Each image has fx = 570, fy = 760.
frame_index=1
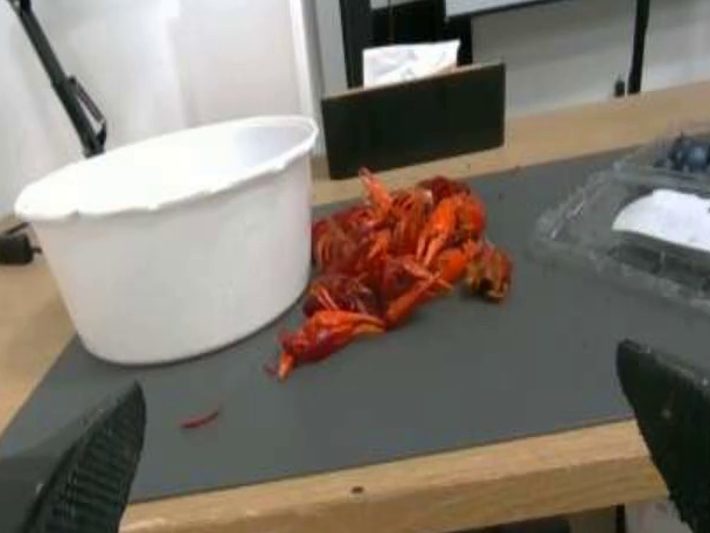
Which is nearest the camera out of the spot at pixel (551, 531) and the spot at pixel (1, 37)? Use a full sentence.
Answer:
Of the two, the spot at pixel (551, 531) and the spot at pixel (1, 37), the one nearest the camera is the spot at pixel (1, 37).
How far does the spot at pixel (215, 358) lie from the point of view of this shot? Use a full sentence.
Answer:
The distance from the camera to the spot at pixel (215, 358) is 0.377 m.
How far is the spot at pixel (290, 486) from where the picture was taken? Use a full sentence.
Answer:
In camera coordinates, the spot at pixel (290, 486) has a depth of 0.264 m.
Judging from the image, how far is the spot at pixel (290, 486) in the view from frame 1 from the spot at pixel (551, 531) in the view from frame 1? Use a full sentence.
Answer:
The actual distance between the spot at pixel (290, 486) in the view from frame 1 and the spot at pixel (551, 531) in the view from frame 1 is close to 1.088 m.
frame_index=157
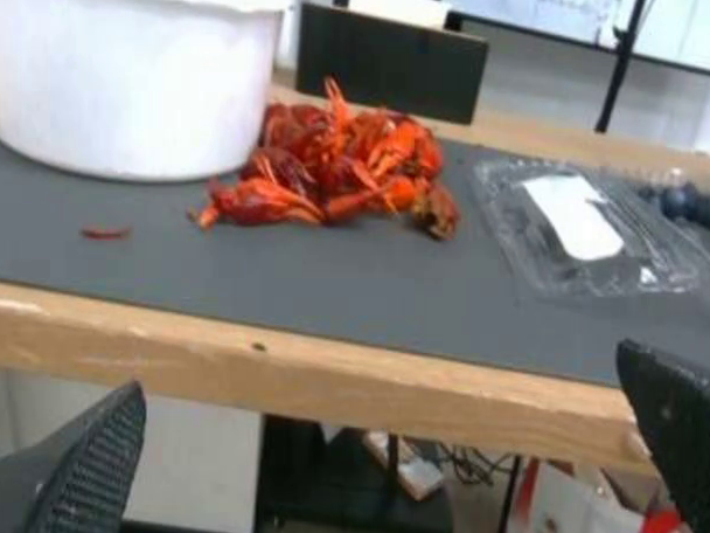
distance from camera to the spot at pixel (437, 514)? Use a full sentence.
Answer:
In camera coordinates, the spot at pixel (437, 514) has a depth of 1.233 m.
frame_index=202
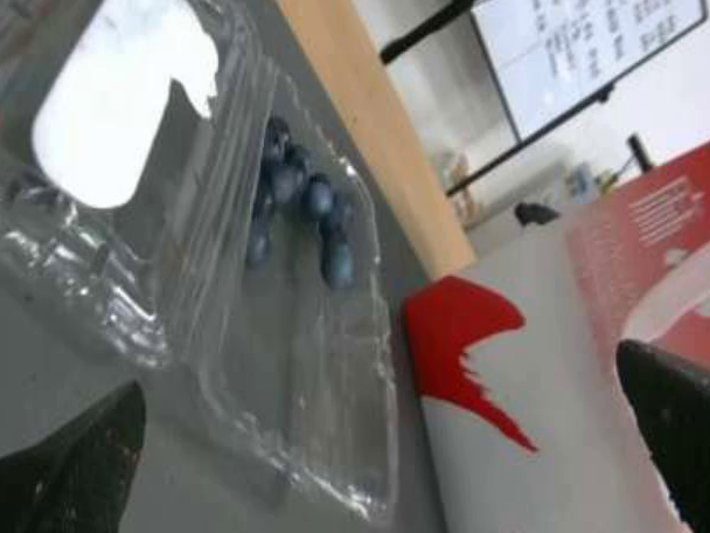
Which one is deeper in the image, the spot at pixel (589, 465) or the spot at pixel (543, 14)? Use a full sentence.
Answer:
Of the spot at pixel (543, 14) and the spot at pixel (589, 465), the one farther from the camera is the spot at pixel (543, 14).
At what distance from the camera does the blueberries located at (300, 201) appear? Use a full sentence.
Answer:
The range from the camera to the blueberries located at (300, 201) is 0.342 m.
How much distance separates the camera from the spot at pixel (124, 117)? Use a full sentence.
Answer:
In this image, the depth of the spot at pixel (124, 117) is roughly 0.214 m.
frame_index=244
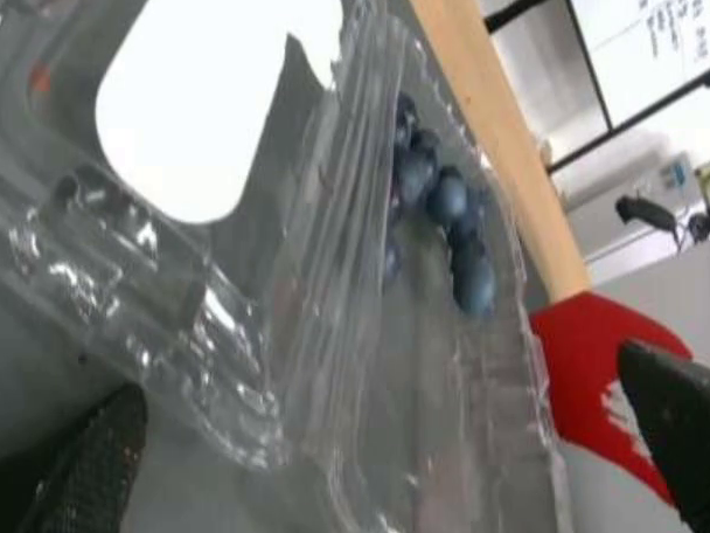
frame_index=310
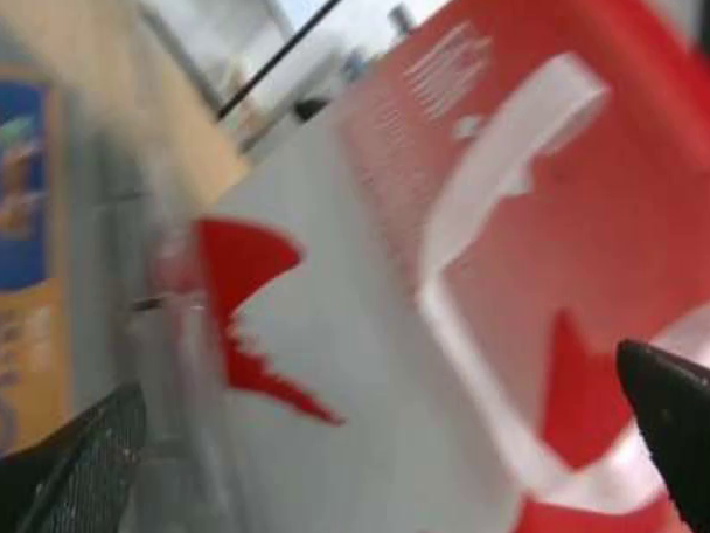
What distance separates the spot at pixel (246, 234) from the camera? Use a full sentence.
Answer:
The camera sees the spot at pixel (246, 234) at a depth of 0.328 m.
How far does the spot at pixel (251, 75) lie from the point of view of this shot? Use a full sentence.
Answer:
From the lens, the spot at pixel (251, 75) is about 3.094 m away.
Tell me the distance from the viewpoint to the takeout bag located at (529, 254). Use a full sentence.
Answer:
Relative to the camera, the takeout bag located at (529, 254) sits at a depth of 0.259 m.
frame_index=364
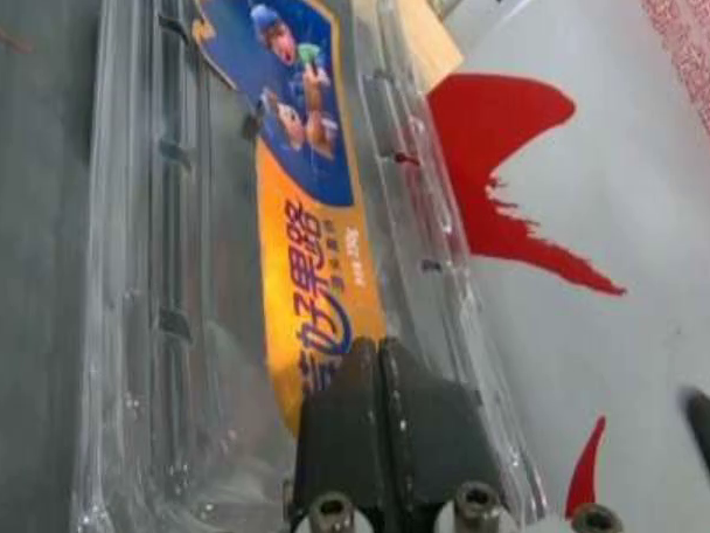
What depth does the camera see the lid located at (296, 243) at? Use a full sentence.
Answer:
The lid located at (296, 243) has a depth from the camera of 0.162 m.
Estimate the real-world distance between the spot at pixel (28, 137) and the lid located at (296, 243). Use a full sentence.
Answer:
The estimated distance from the lid located at (296, 243) to the spot at pixel (28, 137) is 0.071 m.
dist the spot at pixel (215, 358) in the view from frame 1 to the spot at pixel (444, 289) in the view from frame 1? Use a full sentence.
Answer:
Measured in 3D, the distance from the spot at pixel (215, 358) in the view from frame 1 to the spot at pixel (444, 289) in the view from frame 1 is 0.162 m.
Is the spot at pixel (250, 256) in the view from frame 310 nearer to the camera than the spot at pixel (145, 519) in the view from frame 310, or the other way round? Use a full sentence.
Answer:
Between the spot at pixel (145, 519) in the view from frame 310 and the spot at pixel (250, 256) in the view from frame 310, the one that comes first in depth is the spot at pixel (145, 519) in the view from frame 310.
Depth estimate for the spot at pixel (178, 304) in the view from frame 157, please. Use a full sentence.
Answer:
The spot at pixel (178, 304) in the view from frame 157 is at a depth of 0.246 m.
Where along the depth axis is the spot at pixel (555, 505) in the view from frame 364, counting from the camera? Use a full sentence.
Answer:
Along the camera's viewing axis, the spot at pixel (555, 505) in the view from frame 364 is 0.289 m out.
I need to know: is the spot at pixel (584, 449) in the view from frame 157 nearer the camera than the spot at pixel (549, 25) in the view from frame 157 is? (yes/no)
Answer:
yes
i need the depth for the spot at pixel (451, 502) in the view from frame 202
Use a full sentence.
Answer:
The scene depth at the spot at pixel (451, 502) in the view from frame 202 is 0.419 m.
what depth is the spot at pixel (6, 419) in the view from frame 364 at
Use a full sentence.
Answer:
From the lens, the spot at pixel (6, 419) in the view from frame 364 is about 0.104 m away.
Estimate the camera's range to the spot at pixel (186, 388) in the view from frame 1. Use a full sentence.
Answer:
From the lens, the spot at pixel (186, 388) in the view from frame 1 is about 0.348 m away.
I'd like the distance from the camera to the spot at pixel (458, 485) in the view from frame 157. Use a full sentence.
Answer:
From the lens, the spot at pixel (458, 485) in the view from frame 157 is about 1.426 m away.
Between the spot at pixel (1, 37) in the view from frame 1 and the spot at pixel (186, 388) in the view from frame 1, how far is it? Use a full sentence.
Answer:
The Euclidean distance from the spot at pixel (186, 388) in the view from frame 1 to the spot at pixel (1, 37) in the view from frame 1 measures 0.685 m.
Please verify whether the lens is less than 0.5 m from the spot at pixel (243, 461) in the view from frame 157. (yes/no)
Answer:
no
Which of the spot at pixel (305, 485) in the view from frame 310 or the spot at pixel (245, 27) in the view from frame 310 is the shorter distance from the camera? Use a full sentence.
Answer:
Checking the spot at pixel (305, 485) in the view from frame 310 against the spot at pixel (245, 27) in the view from frame 310, the one with less depth is the spot at pixel (305, 485) in the view from frame 310.
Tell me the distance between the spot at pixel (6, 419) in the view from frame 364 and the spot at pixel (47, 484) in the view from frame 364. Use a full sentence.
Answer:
The 3D distance between the spot at pixel (6, 419) in the view from frame 364 and the spot at pixel (47, 484) in the view from frame 364 comes to 0.012 m.
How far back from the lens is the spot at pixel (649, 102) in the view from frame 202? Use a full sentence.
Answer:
The camera is separated from the spot at pixel (649, 102) in the view from frame 202 by 3.016 m.
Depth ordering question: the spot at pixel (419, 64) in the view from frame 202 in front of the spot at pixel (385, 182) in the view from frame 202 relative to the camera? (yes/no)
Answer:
no
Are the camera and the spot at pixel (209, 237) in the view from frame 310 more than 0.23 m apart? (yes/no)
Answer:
yes
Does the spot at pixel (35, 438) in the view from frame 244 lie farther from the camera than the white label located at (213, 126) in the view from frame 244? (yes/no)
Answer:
no
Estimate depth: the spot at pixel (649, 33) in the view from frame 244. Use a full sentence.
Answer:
Seen from the camera, the spot at pixel (649, 33) in the view from frame 244 lies at a depth of 2.517 m.
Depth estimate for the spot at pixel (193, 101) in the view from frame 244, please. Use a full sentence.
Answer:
Looking through the camera, the spot at pixel (193, 101) in the view from frame 244 is about 0.137 m away.
